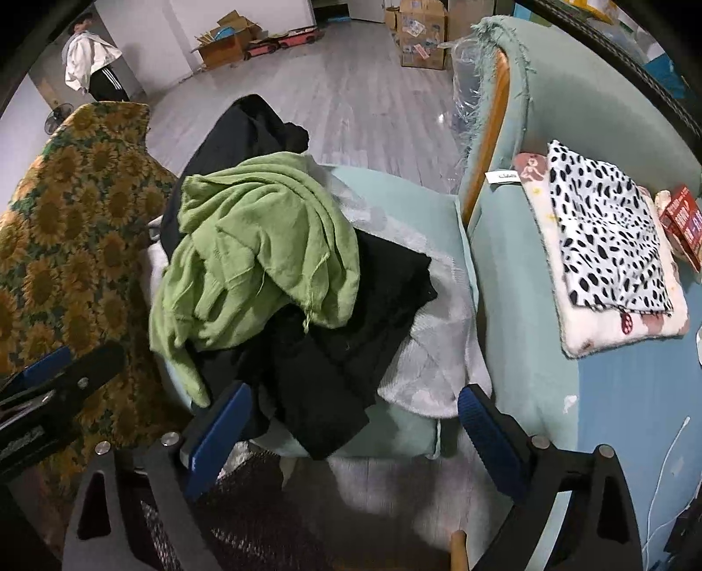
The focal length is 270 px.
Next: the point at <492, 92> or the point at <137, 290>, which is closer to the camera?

the point at <492, 92>

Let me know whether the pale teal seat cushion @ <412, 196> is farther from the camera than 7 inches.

yes

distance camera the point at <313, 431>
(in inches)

10.3 inches

